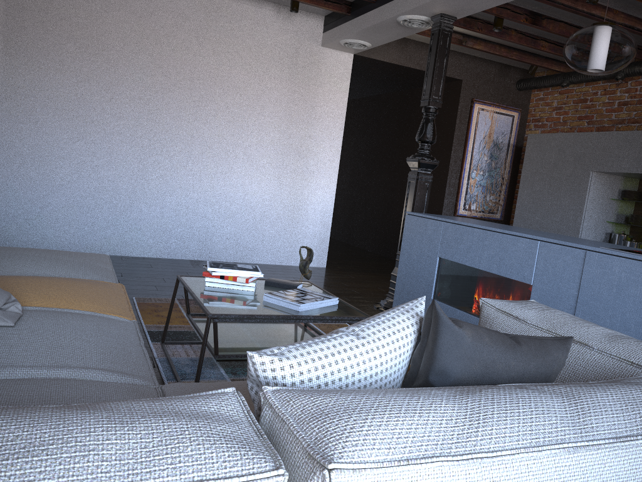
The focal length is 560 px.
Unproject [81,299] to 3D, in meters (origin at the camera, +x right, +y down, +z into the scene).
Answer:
(-0.96, 0.22, 2.23)

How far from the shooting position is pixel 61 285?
92.8 inches

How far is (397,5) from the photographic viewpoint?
459 centimetres

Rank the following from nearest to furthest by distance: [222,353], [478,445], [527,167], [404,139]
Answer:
[478,445] < [222,353] < [527,167] < [404,139]

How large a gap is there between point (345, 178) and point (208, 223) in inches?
163

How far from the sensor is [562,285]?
2.89 metres

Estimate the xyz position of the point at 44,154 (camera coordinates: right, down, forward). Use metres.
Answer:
(-2.55, -0.83, 5.11)

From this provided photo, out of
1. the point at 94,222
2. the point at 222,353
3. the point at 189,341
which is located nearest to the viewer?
the point at 222,353

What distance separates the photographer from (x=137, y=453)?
25.8 inches

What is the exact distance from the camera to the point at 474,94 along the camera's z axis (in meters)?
6.90

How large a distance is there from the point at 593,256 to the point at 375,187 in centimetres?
593

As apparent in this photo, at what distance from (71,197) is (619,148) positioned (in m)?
5.18

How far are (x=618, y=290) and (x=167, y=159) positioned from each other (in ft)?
14.1

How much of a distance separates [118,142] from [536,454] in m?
5.21

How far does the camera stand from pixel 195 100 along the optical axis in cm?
558

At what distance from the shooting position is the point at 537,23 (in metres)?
5.02

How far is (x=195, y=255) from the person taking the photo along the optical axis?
582 centimetres

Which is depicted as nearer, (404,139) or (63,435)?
(63,435)

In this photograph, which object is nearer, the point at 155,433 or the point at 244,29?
the point at 155,433

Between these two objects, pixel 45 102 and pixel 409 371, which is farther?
pixel 45 102

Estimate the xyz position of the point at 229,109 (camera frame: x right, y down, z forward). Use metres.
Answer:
(-0.94, -1.39, 5.72)

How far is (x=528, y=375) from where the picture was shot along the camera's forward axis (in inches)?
47.8

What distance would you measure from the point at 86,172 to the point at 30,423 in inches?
199
